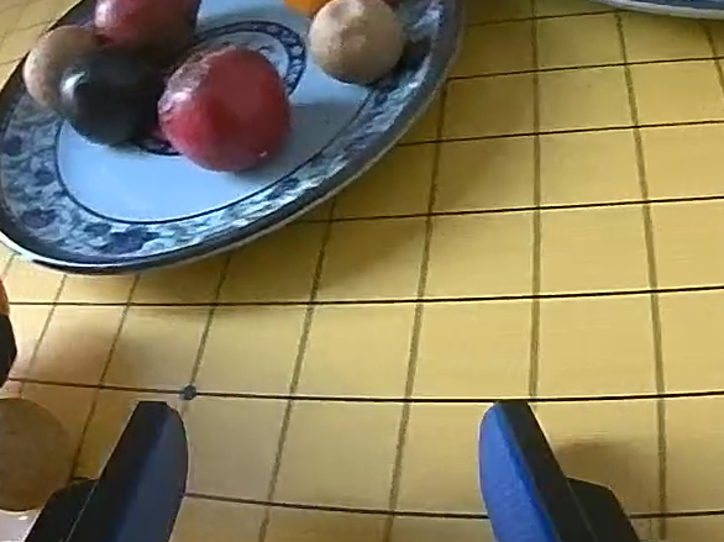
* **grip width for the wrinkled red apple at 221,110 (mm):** 31
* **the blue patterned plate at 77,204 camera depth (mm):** 201
